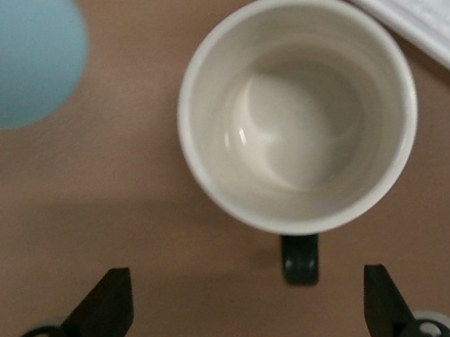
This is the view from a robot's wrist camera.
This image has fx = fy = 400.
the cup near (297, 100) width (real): 110 mm
